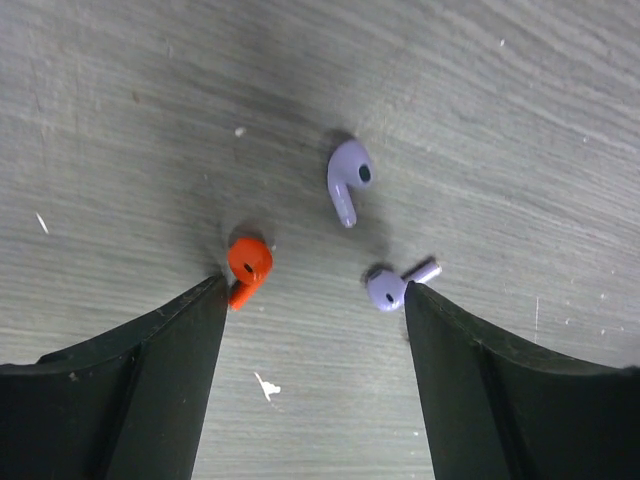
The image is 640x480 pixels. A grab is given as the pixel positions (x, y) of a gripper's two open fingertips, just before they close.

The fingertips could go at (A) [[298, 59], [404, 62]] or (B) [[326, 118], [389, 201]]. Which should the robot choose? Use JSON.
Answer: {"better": "B", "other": "misses"}

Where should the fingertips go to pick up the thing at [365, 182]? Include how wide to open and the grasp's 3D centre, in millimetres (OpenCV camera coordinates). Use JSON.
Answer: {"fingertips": [[303, 184], [387, 164]], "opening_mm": 30, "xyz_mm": [9, -23, 133]}

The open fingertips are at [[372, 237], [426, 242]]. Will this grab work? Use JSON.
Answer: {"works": false, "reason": "misses"}

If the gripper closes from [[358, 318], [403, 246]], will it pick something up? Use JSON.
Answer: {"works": true}

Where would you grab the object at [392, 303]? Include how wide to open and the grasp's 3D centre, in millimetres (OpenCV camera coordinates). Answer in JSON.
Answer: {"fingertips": [[357, 305], [407, 261]], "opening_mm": 28, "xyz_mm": [26, 18, 164]}

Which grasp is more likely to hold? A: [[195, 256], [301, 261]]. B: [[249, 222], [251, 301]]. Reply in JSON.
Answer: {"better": "A", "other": "slips"}

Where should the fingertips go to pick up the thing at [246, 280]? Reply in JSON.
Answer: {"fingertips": [[199, 268], [298, 261]]}

